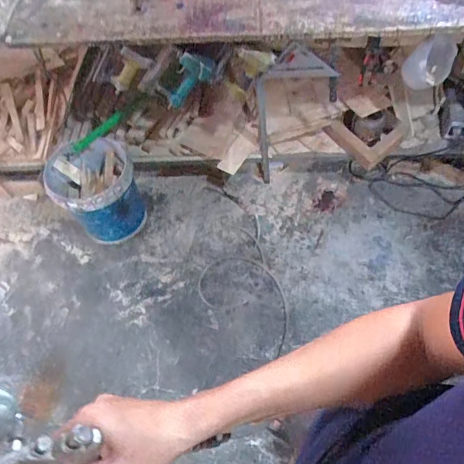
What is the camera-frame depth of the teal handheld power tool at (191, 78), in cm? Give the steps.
Edge pixels: (194, 53), (177, 108)
Actual size parallel to the image plane ≈ 17.8 cm
Apparent size = √((194 - 177)² + (108 - 53)²) = 58 px
Focal length ≈ 420 px
Depth = focal length × actual size / apparent size = 420 × 17.8 / 58 = 128.9 cm
